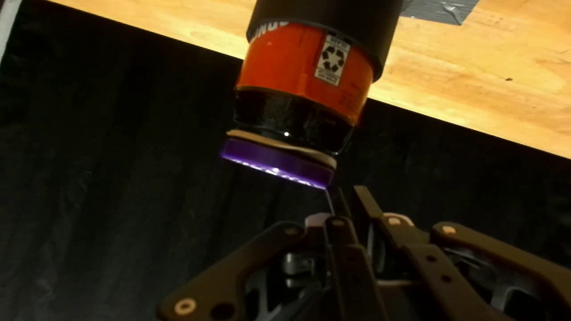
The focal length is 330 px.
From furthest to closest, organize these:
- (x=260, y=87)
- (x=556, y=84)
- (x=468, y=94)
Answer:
1. (x=468, y=94)
2. (x=556, y=84)
3. (x=260, y=87)

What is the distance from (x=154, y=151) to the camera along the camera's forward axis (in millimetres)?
722

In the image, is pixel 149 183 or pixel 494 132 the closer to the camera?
pixel 494 132

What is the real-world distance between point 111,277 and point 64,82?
17.41 inches

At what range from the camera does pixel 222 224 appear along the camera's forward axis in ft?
2.383

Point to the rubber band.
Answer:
(285, 146)

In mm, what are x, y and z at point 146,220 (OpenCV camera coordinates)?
(-311, 130, 726)

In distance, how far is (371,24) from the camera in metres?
0.161

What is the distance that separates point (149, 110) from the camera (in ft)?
2.367

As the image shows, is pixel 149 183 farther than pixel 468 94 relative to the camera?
Yes

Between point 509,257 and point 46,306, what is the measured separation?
3.022 feet

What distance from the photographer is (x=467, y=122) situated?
41.8 cm

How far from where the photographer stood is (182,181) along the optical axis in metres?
0.726

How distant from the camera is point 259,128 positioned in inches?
6.12

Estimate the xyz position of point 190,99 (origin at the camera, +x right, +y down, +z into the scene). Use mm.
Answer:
(-212, -140, 722)

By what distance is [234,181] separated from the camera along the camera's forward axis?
723 mm

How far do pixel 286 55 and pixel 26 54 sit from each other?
823mm

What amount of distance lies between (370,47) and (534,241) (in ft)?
2.438
